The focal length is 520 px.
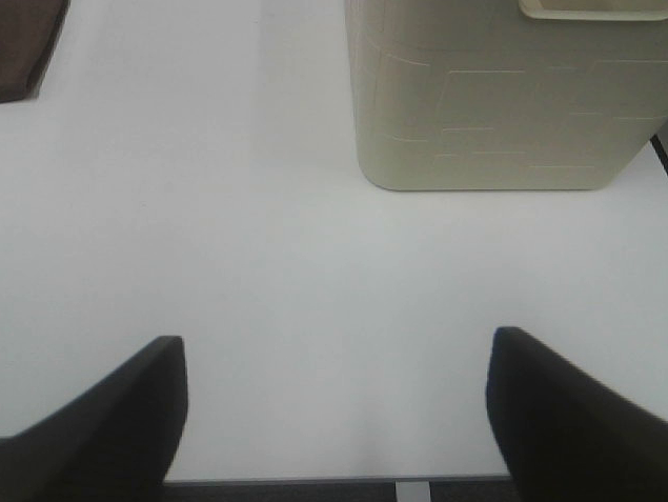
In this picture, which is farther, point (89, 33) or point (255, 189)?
point (89, 33)

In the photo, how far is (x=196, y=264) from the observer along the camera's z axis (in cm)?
38.0

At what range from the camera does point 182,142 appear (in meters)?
0.44

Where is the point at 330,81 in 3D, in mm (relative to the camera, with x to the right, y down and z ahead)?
(-3, -156, 481)

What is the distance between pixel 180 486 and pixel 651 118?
369 millimetres

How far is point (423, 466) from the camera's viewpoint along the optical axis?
317 mm

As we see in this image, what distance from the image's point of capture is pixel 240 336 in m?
0.35

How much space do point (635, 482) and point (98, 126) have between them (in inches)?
18.18

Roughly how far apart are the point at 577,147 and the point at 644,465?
34.4cm

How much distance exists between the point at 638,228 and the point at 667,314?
0.07m

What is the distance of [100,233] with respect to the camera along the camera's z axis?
0.39m

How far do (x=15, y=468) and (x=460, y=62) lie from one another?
0.947 ft

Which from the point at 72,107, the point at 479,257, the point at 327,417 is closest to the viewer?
the point at 327,417

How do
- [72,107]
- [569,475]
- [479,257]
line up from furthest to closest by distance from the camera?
[72,107]
[479,257]
[569,475]

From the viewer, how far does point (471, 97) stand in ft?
1.06

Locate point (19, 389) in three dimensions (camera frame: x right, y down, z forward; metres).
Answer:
(-0.194, 0.085, 0.331)

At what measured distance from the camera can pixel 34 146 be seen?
429mm

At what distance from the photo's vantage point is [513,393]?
108 mm

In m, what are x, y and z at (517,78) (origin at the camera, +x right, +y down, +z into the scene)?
(0.108, -0.102, 0.310)

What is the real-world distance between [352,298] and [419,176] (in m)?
0.11

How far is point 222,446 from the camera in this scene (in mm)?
319

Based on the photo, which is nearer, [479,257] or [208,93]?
[479,257]
